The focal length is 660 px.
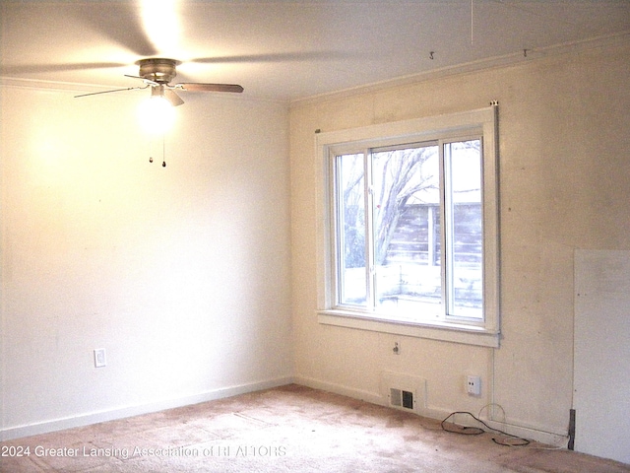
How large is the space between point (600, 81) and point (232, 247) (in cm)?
308

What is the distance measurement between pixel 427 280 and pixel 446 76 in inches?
58.4

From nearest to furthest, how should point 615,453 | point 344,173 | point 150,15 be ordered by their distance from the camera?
1. point 150,15
2. point 615,453
3. point 344,173

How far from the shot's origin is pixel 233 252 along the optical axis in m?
5.58

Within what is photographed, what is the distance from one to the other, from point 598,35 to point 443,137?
4.18ft

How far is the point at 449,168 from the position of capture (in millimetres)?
4770

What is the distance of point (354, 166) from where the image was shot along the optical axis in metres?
5.48

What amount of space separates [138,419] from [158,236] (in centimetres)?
139

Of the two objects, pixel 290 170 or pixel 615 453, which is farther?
pixel 290 170

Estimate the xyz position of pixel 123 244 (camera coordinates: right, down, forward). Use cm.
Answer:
(-145, 6, 500)

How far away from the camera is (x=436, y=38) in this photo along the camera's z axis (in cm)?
383

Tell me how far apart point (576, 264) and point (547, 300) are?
292mm

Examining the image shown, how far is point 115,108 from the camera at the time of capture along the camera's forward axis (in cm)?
497

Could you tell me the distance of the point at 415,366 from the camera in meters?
4.91

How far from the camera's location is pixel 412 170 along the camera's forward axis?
5.05 metres

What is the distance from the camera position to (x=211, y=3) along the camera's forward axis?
309cm

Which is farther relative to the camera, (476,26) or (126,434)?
(126,434)

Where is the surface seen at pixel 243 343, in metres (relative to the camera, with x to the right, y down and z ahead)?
(-0.61, 0.91, 5.63)

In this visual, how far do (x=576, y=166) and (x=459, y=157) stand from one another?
0.90 metres

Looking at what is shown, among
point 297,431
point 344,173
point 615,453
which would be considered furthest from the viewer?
point 344,173

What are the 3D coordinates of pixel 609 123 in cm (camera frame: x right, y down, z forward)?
(172, -66, 386)

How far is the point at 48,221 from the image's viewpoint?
468 centimetres

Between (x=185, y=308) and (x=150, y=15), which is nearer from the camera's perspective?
(x=150, y=15)
